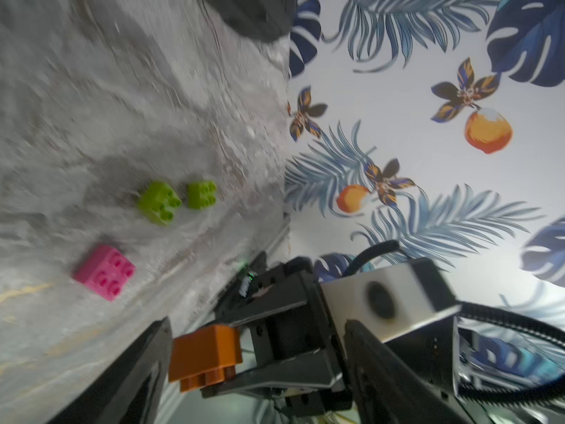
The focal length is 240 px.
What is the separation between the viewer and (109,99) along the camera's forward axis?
6.81 inches

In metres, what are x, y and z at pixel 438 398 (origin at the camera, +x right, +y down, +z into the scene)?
(0.039, 0.044, 0.067)

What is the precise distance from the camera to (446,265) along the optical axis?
0.642 meters

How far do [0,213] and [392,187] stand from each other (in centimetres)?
66.2

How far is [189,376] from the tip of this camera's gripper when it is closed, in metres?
0.070

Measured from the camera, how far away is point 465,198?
58.0 cm

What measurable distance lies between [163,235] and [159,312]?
0.291ft

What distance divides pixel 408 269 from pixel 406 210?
0.501 meters

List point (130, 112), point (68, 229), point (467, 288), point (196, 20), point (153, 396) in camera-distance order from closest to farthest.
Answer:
point (153, 396)
point (68, 229)
point (130, 112)
point (196, 20)
point (467, 288)

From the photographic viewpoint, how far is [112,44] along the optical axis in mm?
167

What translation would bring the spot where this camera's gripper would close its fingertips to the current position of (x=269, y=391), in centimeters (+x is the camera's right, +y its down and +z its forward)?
(0.1, 6.6, 6.6)

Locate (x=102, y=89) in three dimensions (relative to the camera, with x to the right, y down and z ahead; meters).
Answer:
(-0.140, -0.089, 0.166)

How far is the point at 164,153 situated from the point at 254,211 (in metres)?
0.260

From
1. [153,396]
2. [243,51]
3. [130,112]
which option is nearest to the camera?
[153,396]

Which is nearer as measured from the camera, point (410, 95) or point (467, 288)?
point (410, 95)

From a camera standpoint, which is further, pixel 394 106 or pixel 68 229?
pixel 394 106

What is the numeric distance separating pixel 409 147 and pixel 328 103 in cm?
21.4

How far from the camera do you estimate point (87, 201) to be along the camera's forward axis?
17.2cm

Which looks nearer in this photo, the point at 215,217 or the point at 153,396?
the point at 153,396

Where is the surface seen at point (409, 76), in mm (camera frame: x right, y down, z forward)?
(272, -278, 536)

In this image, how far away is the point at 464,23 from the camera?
0.482 m

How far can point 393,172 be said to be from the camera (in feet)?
1.990

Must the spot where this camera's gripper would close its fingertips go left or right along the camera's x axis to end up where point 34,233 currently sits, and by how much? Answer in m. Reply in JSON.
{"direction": "left", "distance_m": 0.157}

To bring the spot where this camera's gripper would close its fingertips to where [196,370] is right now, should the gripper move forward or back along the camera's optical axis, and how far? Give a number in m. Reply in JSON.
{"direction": "forward", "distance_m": 0.037}

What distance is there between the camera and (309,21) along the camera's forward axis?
56.1cm

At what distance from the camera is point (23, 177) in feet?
0.434

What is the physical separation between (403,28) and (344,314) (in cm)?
58.4
